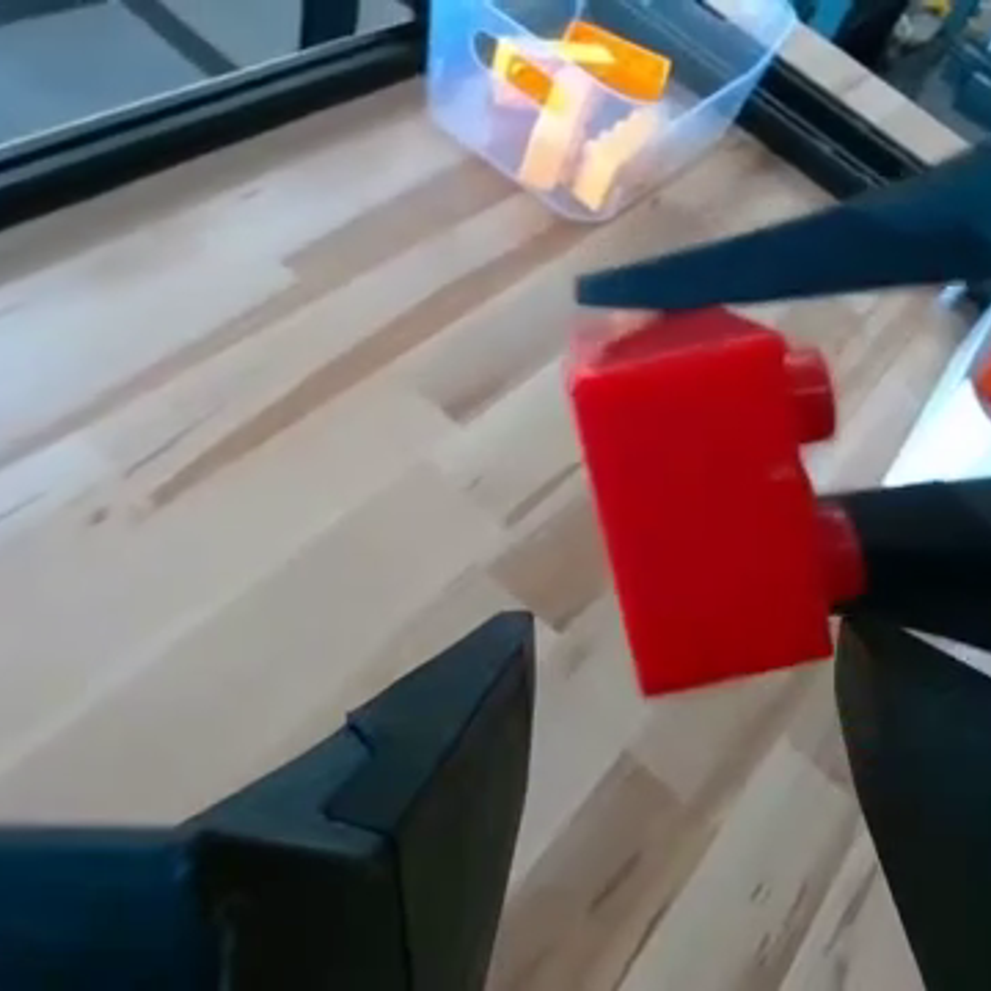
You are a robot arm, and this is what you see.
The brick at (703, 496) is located 0.9 inches from the end effector's fingertips.
